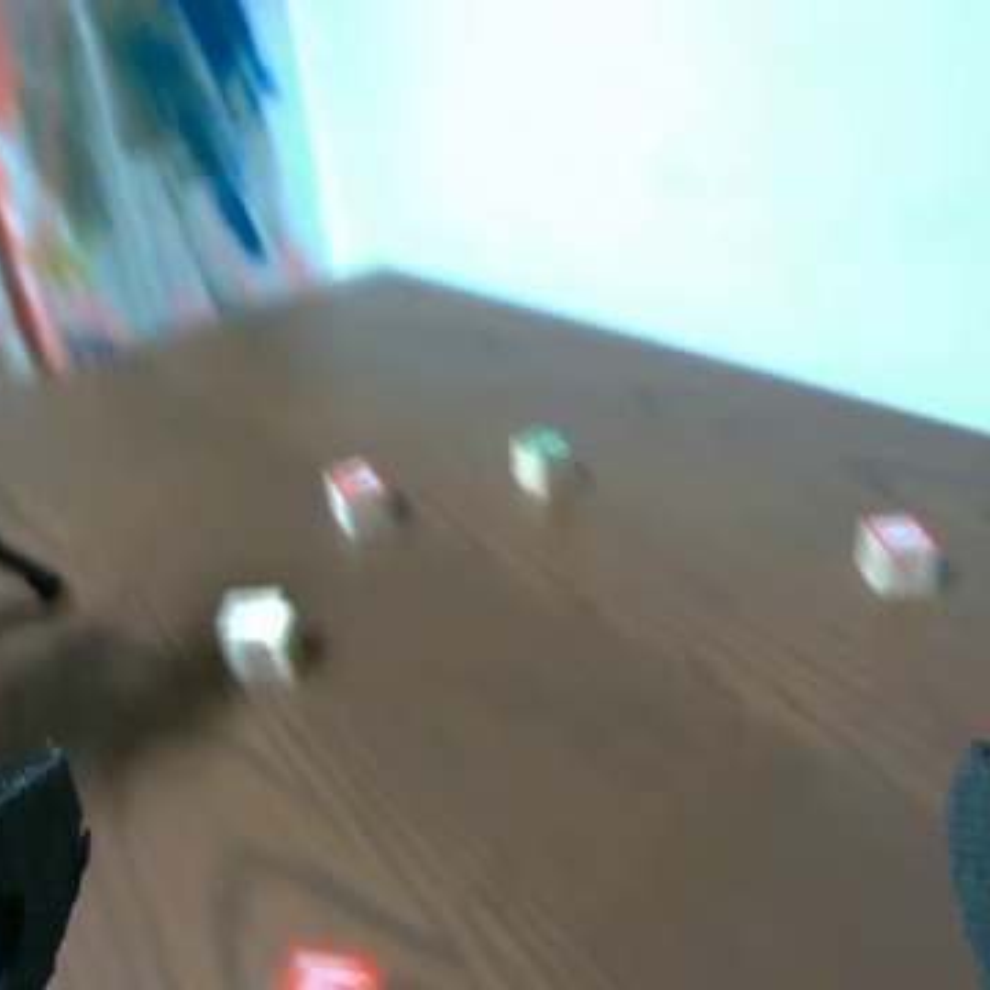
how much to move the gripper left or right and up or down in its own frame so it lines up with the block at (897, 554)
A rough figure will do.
Right 21 centimeters, down 16 centimeters.

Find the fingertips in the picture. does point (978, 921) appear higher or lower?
Lower.

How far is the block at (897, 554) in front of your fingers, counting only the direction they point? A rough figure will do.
35 centimeters.

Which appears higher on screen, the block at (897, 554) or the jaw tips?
The block at (897, 554).

